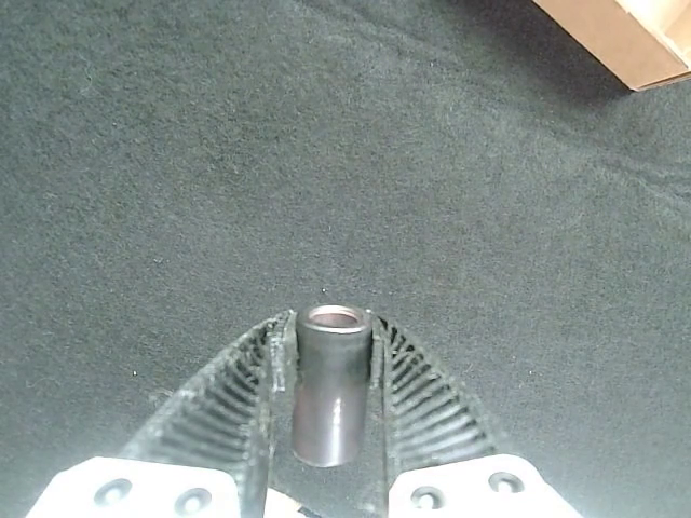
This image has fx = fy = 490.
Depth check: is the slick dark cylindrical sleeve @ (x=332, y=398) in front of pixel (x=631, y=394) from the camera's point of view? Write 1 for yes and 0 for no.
1
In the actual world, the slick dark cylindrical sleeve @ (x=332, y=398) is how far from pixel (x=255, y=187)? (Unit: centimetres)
12.4
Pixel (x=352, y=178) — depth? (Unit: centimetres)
22.4
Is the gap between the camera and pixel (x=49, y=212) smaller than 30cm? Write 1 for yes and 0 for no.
1
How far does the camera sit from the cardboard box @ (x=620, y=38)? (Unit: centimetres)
20.7
